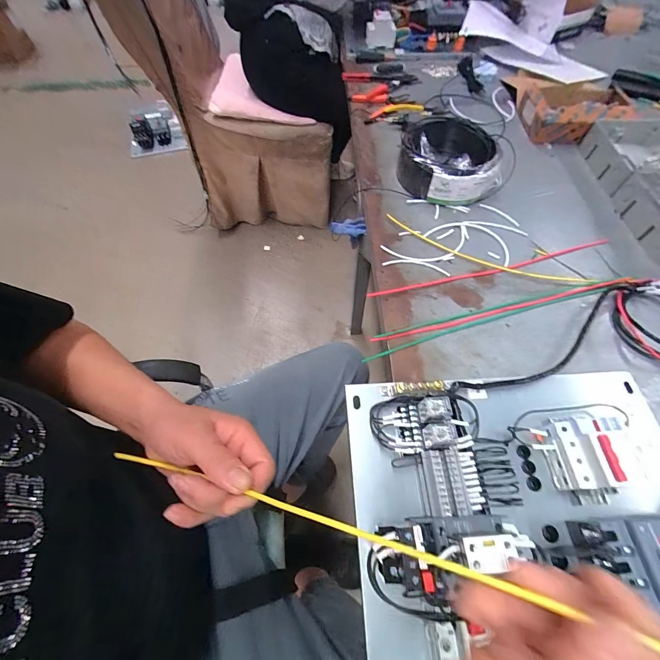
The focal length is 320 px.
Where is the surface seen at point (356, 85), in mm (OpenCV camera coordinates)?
(70, -645, 838)

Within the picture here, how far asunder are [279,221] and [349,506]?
1174 millimetres

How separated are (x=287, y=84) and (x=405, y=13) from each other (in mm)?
395

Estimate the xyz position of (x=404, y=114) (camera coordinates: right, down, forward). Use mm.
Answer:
(177, -513, 756)

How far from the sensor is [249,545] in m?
0.442

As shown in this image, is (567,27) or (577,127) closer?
(577,127)

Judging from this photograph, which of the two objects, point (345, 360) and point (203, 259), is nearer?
point (345, 360)

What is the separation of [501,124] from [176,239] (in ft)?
4.333

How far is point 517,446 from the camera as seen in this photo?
40.3 centimetres

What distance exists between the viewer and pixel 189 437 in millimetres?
265

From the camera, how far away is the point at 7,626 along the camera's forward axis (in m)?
0.186

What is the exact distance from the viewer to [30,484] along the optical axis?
0.752ft

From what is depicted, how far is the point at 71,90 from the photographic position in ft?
6.330

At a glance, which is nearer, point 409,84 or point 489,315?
point 489,315

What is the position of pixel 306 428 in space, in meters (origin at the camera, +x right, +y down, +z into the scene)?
(-0.041, 0.172, 0.557)

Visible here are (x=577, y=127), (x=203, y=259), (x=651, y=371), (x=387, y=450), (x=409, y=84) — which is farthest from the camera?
(x=203, y=259)

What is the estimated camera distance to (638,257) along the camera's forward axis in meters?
0.582

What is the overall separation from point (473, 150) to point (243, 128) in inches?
30.58

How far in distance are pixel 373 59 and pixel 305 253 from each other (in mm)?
697

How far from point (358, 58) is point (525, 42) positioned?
54.8cm

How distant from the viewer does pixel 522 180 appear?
0.729m

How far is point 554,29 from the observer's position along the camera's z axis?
960 millimetres

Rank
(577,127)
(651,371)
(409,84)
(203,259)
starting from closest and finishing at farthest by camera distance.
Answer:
(651,371) < (577,127) < (409,84) < (203,259)
